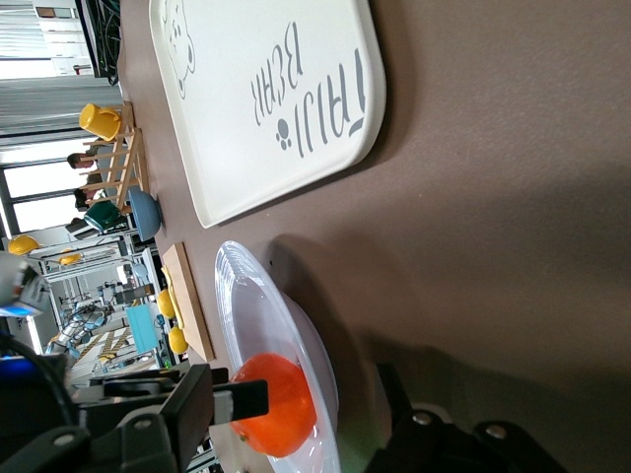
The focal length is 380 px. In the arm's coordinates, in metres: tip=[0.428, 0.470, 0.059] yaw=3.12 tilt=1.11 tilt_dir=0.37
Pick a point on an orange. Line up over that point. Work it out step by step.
Orange: at (280, 404)
Spot straight below the gripper: (398, 332)
Gap right in the picture ≈ -0.050 m
Gap up in the picture ≈ -0.076 m
Picture right, in the arm's axes = (cos(yaw), sin(yaw)) = (cos(3.12), sin(3.12)) = (-1.000, 0.022)
Picture up, in the arm's axes = (-sin(yaw), cos(yaw)) = (-0.022, -1.000)
Move = gap right × picture right + gap up × picture up = -0.050 × (-1.000, 0.022) + (-0.076) × (-0.022, -1.000) = (0.052, 0.075) m
Target = tip + move = (0.428, 0.470) + (0.052, 0.075) = (0.480, 0.545) m
Length of the move = √(0.052² + 0.075²) = 0.091 m
Lined up before the move (within 0.02 m)? 0.091 ≥ 0.02, so no
